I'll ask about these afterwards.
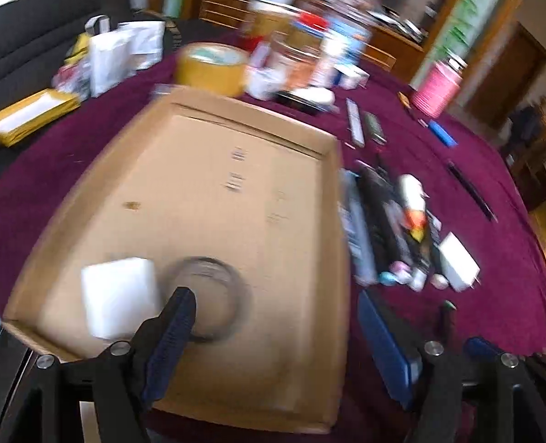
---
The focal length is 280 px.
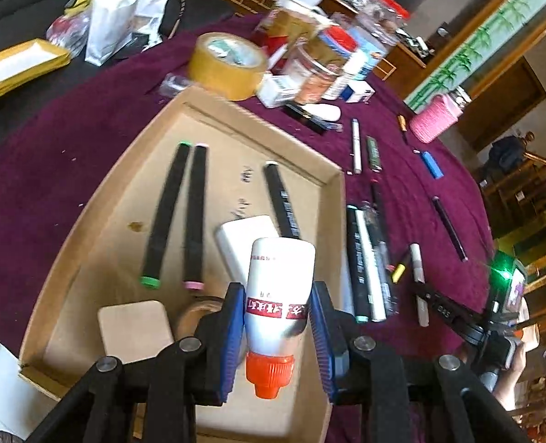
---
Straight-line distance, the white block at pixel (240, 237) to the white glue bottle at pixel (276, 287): 11.7 centimeters.
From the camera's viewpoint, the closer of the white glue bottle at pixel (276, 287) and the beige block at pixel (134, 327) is the white glue bottle.
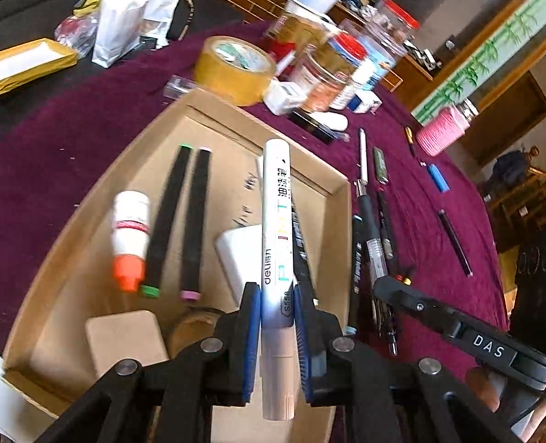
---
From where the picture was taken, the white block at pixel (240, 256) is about 20.4 centimeters away.
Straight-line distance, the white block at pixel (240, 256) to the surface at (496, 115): 538.9 centimeters.
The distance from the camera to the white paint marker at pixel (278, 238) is 13.3 centimeters.
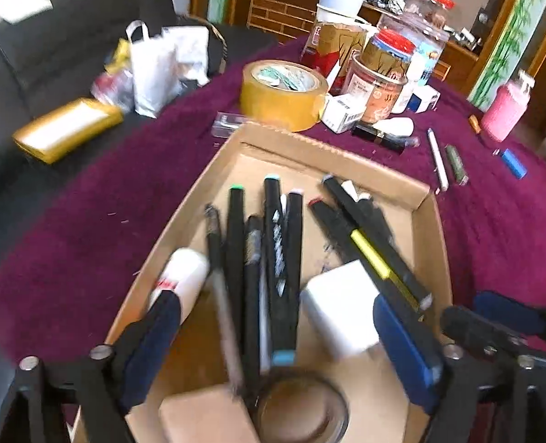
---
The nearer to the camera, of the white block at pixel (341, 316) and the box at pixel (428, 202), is the white block.
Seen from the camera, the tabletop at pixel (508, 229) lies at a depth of 31.0 centimeters.
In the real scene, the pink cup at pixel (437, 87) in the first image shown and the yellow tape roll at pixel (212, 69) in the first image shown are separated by 55.1 centimeters, point to point.
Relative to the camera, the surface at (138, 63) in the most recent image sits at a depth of 66.3 centimeters.
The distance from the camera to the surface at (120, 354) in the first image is 6.9 centimeters.
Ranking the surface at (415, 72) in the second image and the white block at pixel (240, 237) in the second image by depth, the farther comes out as the surface at (415, 72) in the second image.
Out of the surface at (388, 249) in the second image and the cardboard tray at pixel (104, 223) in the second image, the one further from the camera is the surface at (388, 249) in the second image.
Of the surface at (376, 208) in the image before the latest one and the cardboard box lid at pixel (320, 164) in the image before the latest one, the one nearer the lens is the cardboard box lid at pixel (320, 164) in the image before the latest one.
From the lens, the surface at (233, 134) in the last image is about 24.6 centimeters away.
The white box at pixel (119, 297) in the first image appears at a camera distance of 15.2 centimeters.
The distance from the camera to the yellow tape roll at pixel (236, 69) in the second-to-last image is 30.2 centimeters.
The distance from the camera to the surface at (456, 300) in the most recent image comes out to 22.6 centimeters.
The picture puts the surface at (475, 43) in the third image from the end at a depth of 91.4 centimeters.
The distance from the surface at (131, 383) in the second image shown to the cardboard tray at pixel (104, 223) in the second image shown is 16.6 centimeters.
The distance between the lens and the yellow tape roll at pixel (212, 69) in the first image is 33.4 centimeters.
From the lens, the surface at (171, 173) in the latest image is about 25.3 centimeters away.
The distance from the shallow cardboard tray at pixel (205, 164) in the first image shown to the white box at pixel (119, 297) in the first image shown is 16.6 centimeters.
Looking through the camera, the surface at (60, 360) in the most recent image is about 13.7 centimeters away.
